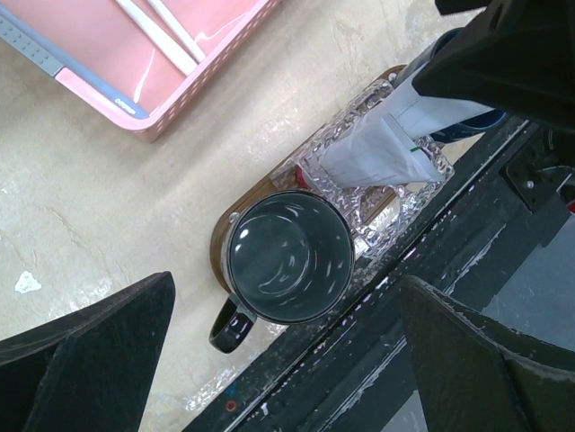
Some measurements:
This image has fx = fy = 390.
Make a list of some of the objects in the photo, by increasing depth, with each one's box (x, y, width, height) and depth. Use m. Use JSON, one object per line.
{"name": "clear plastic wrapper", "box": [271, 74, 183, 184], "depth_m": 0.293}
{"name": "dark blue cup", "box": [395, 28, 111, 115], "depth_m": 0.327}
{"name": "wooden tray", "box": [209, 66, 195, 226], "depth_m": 0.347}
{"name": "white stick", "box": [115, 0, 83, 76], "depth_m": 0.348}
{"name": "white stick", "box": [147, 0, 58, 63], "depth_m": 0.352}

